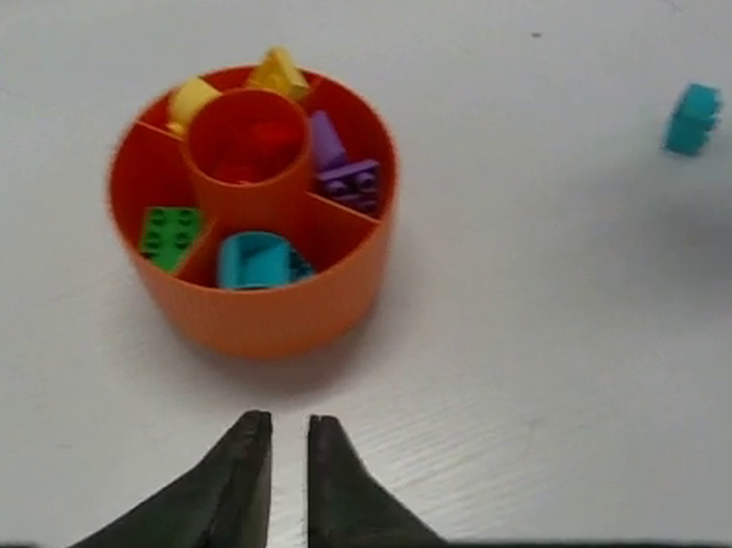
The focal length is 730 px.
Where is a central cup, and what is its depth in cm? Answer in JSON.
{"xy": [246, 144], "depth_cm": 36.8}
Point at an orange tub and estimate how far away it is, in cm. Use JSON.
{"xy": [159, 168], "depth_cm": 41.2}
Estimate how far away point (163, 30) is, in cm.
55.4
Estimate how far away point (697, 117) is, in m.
0.457
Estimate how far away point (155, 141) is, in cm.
39.6
